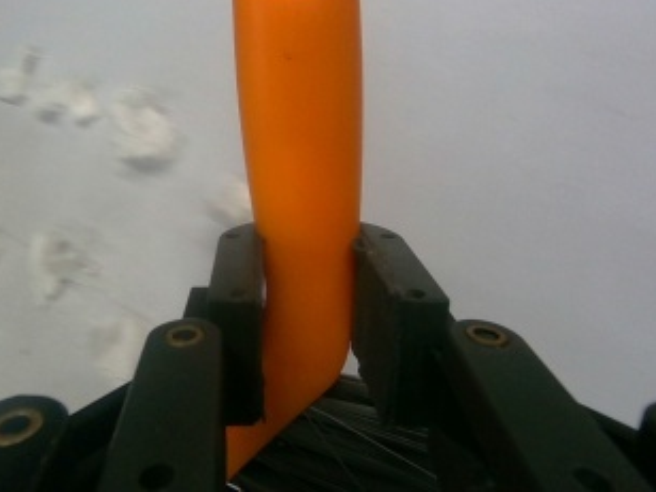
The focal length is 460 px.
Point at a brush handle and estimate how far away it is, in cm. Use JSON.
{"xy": [294, 22], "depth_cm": 8.1}
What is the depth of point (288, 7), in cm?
8.1
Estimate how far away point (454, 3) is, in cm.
23.3
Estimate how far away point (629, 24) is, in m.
0.202
